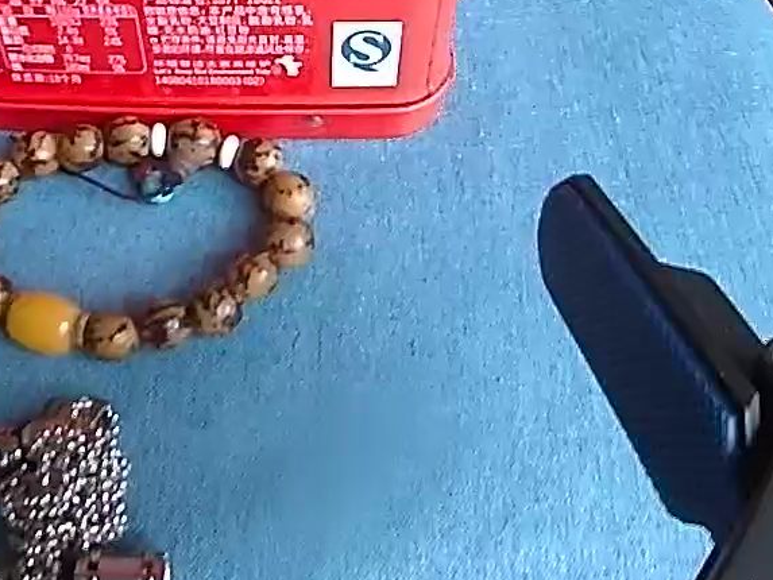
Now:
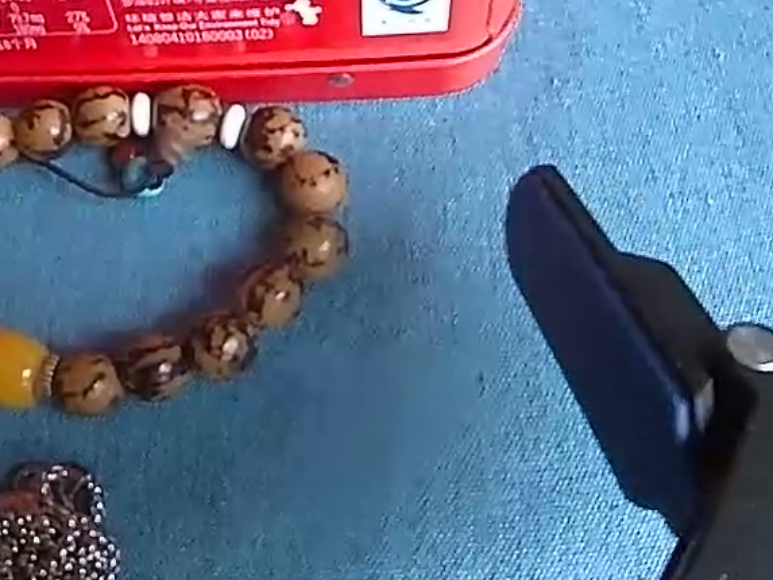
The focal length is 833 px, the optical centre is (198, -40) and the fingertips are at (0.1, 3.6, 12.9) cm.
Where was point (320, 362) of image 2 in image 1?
[290, 326]
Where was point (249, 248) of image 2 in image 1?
[238, 241]
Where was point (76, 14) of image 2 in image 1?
[116, 57]
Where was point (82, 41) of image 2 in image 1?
[118, 79]
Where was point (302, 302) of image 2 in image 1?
[278, 280]
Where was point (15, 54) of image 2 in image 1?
[62, 87]
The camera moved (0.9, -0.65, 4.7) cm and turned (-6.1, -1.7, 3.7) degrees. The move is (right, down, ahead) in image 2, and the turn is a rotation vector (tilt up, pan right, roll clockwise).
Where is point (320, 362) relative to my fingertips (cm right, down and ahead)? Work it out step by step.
In image 1: (290, 326)
Lens distortion: noticeable, but triangulation still works here
Without the rotation = (290, 326) rotated by (6.1, 1.7, -3.7) degrees = (331, 219)
Disparity in y = 219 - 362 = -143 px
Pixels from centre = 219 - (-40) = 259 px
Depth = (focal length × move down - pixels from centre × move ahead) / disparity = (833 × (-0.65) - 259 × 4.7) / (-143) = (-541.45 - 1217.3) / (-143) = -1758.75 / (-143) = 12.3 cm
Right of the camera ≈ 2.0 cm
Down from the camera ≈ 6.5 cm
Offset = (right, down, depth) - fingertips = (2.0, 6.5, 12.3) - (0.1, 3.6, 12.9) = (1.9, 2.9, -0.6) cm
Is that point where the fingertips would close? no
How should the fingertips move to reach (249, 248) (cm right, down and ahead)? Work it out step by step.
In image 1: (238, 241)
Lens distortion: small
Without the rotation = (238, 241) rotated by (6.1, 1.7, -3.7) degrees = (276, 142)
Disparity in y = 142 - 248 = -106 px
Pixels from centre = 142 - (-40) = 182 px
Depth = (focal length × move down - pixels from centre × move ahead) / disparity = (833 × (-0.65) - 182 × 4.7) / (-106) = (-541.45 - 855.4) / (-106) = -1396.85 / (-106) = 13.2 cm
Right of the camera ≈ 0.9 cm
Down from the camera ≈ 4.8 cm
Offset = (right, down, depth) - fingertips = (0.9, 4.8, 13.2) - (0.1, 3.6, 12.9) = (0.8, 1.2, 0.3) cm
Is that point where the fingertips would close? maybe
